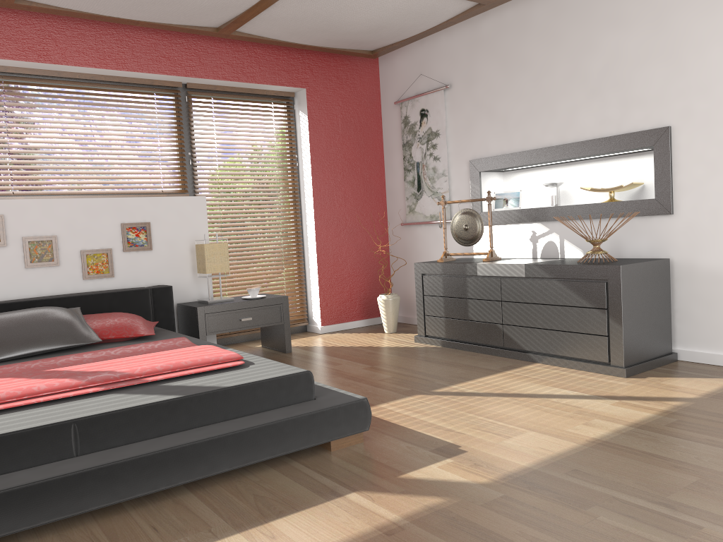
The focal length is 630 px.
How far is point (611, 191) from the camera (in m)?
4.048
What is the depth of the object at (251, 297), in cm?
461.9
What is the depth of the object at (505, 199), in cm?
480.3
